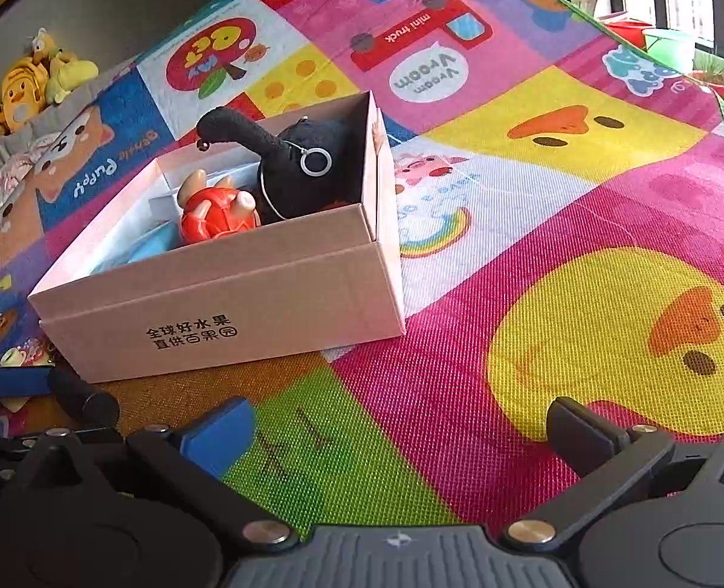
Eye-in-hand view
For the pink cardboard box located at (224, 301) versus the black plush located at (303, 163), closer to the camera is the pink cardboard box.
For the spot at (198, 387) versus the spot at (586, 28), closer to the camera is the spot at (198, 387).
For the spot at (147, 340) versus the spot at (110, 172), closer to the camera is the spot at (147, 340).
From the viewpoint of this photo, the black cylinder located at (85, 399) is twenty centimetres away.
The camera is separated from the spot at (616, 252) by twenty centimetres.
